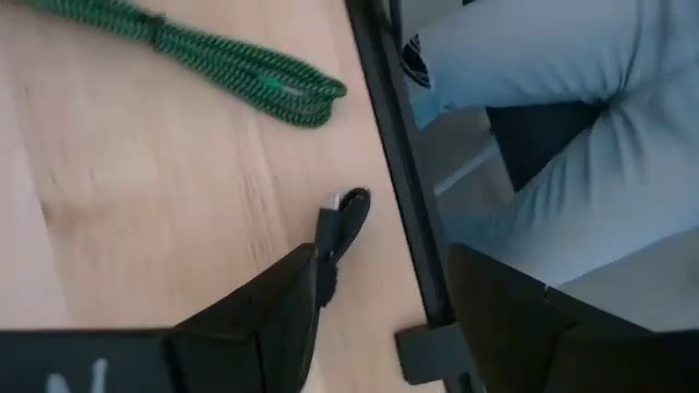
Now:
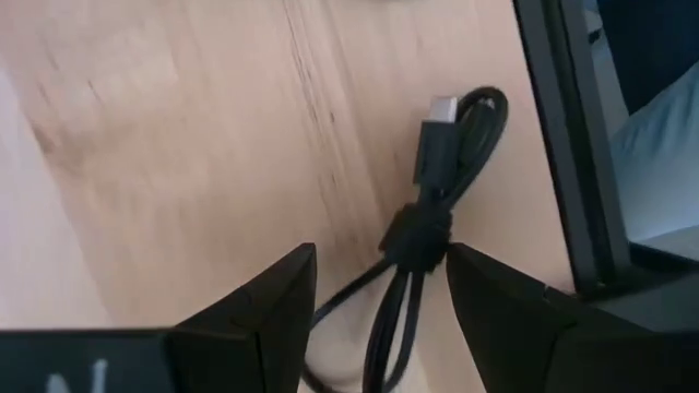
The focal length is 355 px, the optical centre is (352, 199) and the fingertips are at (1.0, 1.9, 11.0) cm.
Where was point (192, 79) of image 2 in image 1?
[167, 175]
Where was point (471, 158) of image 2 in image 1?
[348, 232]
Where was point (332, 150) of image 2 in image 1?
[262, 226]
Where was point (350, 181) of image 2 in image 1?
[273, 246]
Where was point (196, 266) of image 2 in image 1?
[154, 304]
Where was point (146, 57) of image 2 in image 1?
[136, 158]
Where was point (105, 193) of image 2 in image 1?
[88, 252]
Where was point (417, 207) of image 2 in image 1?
[316, 266]
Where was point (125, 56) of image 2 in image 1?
[120, 157]
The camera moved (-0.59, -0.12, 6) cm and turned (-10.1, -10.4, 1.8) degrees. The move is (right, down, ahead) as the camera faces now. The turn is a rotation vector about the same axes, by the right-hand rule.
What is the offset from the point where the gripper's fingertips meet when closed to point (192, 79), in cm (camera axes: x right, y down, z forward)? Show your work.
Same point in image 1: (167, 175)
Lens distortion: small
Corrected for the turn = (167, 175) rotated by (10.1, 10.4, -1.8) degrees = (238, 119)
Shift in x = 238 - 192 = 46 px
Pixels from centre = 238 - 352 = -114 px
Depth = (focal length × move right - pixels from centre × move ahead) / shift = (355 × (-0.59) - (-114) × 6) / 46 = (-209.45 - (-684)) / 46 = 474.55 / 46 = 10.3 cm
Right of the camera = (x - centre x) × depth / focal length = (192 - 352) × 10.3 / 355 = -4.6 cm
Down from the camera = (y - centre y) × depth / focal length = (79 - 199) × 10.3 / 355 = -3.5 cm
Offset = (right, down, depth) - fingertips = (-4.6, -3.5, 10.3) - (1.0, 1.9, 11.0) = (-5.6, -5.4, -0.7) cm
Between the fingers? no
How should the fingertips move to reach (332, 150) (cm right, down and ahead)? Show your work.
Same point in image 1: (262, 226)
Lens distortion: small
Corrected for the turn = (262, 226) rotated by (10.1, 10.4, -1.8) degrees = (328, 165)
Shift in y = 165 - 150 = 15 px
Pixels from centre = 165 - 199 = -34 px
Depth = (focal length × move down - pixels from centre × move ahead) / shift = (355 × (-0.12) - (-34) × 6) / 15 = (-42.6 - (-204)) / 15 = 161.4 / 15 = 10.8 cm
Right of the camera = (x - centre x) × depth / focal length = (332 - 352) × 10.8 / 355 = -0.6 cm
Down from the camera = (y - centre y) × depth / focal length = (150 - 199) × 10.8 / 355 = -1.5 cm
Offset = (right, down, depth) - fingertips = (-0.6, -1.5, 10.8) - (1.0, 1.9, 11.0) = (-1.6, -3.4, -0.2) cm
Between the fingers? no
